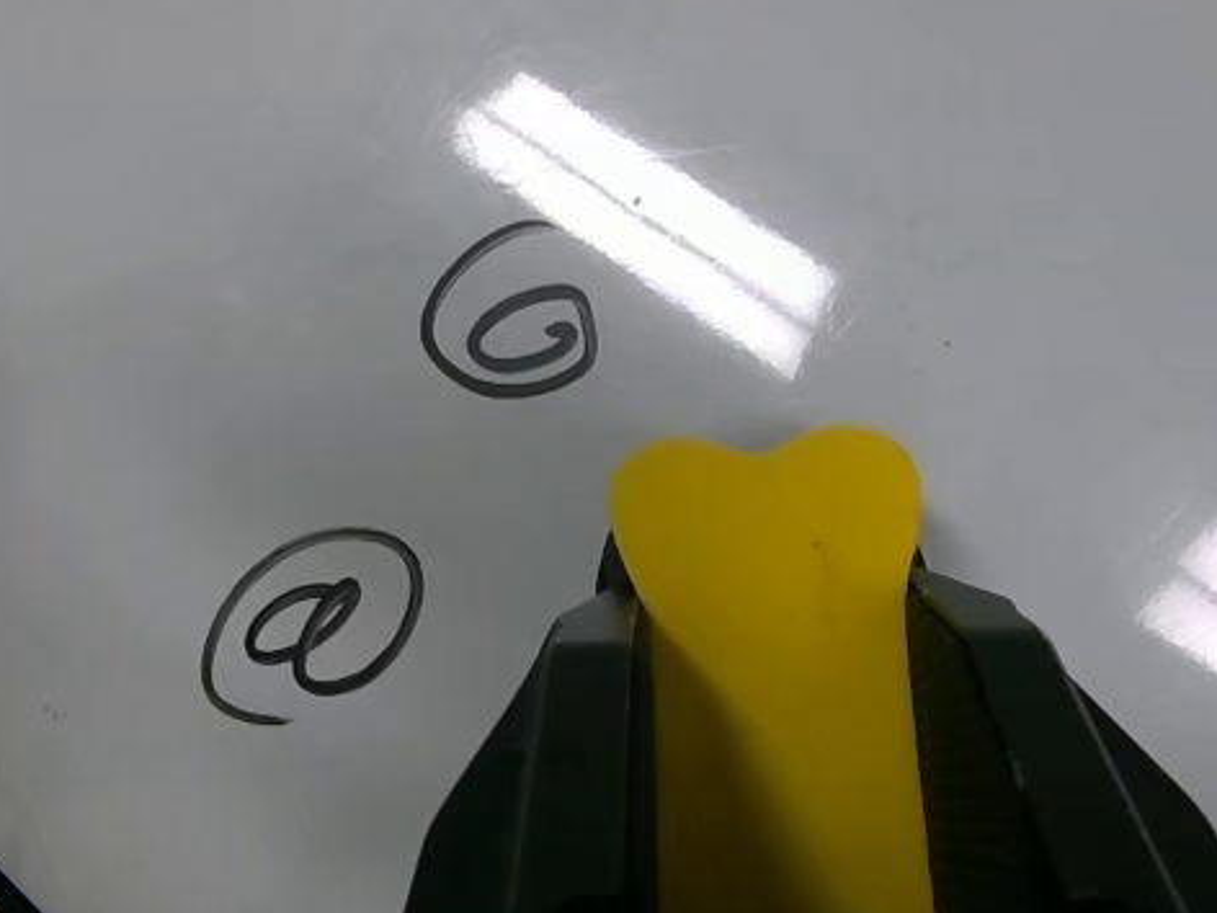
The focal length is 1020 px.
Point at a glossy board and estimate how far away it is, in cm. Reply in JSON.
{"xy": [282, 225], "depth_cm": 14.4}
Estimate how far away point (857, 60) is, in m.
0.132
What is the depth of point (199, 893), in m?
0.136
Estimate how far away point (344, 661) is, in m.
0.136
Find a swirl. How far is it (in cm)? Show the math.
Pixel: (568, 341)
Edges: (428, 358), (577, 286)
Apparent span = sqrt((577 - 428)^2 + (358 - 286)^2) = 165 px
True span ≈ 2.3 cm
Distance = focal length * true span / apparent span = 1020 * 2.3 / 165 = 14.2 cm
